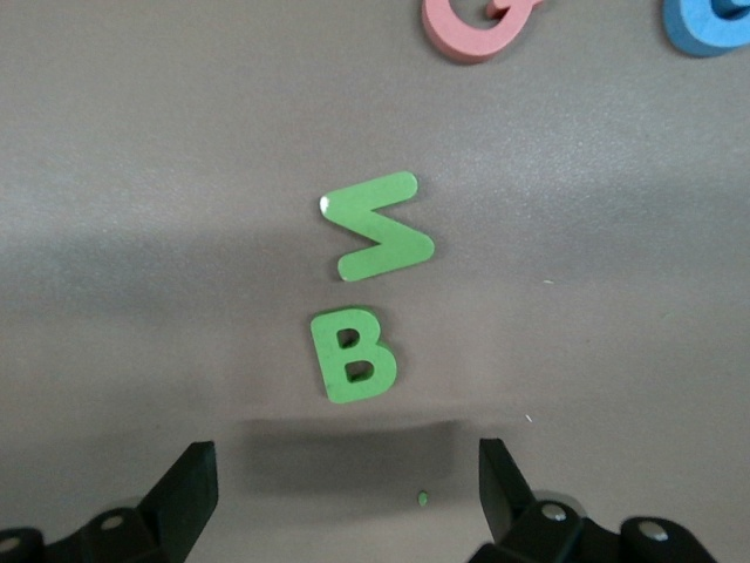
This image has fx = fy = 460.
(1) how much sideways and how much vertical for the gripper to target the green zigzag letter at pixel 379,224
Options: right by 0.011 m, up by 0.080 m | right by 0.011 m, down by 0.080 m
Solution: right by 0.011 m, up by 0.080 m
